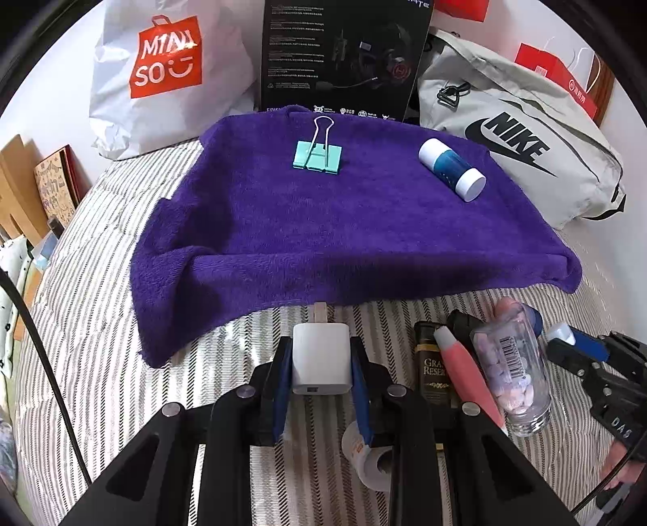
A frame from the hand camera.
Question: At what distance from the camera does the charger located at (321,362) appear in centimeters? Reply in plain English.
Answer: Looks like 9.9 cm.

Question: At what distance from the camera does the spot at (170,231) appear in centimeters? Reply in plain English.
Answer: Looks like 11.5 cm.

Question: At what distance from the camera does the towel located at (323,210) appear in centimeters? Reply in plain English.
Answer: Looks like 18.5 cm.

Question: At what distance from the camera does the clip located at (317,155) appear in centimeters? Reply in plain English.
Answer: Looks like 20.7 cm.

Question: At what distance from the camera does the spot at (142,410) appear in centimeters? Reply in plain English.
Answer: Looks like 9.9 cm.

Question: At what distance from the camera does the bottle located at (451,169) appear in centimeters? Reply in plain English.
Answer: Looks like 20.8 cm.

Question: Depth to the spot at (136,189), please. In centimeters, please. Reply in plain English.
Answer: The camera is 19.6 cm from the spot at (136,189).

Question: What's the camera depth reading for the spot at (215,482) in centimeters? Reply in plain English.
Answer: 4.0 cm or so.

